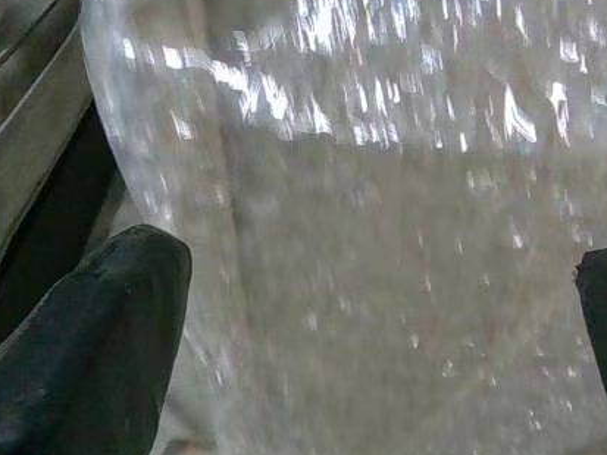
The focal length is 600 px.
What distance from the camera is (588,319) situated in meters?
0.10

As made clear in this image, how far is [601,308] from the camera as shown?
94 millimetres

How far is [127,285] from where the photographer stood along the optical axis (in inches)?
3.06

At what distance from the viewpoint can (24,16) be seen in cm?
99.7

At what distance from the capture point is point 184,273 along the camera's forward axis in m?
0.10

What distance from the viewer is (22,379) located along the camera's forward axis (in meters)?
0.06

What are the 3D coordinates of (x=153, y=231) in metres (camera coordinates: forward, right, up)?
(0.102, -0.025, -0.001)

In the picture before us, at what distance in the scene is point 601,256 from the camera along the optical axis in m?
0.10

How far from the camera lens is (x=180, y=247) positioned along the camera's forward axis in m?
0.10

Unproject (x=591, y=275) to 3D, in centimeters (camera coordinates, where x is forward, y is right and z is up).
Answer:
(9.8, 4.8, -0.8)

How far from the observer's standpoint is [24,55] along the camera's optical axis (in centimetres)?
96.6

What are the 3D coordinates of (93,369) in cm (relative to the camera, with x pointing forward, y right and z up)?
(6.6, -2.3, -1.5)
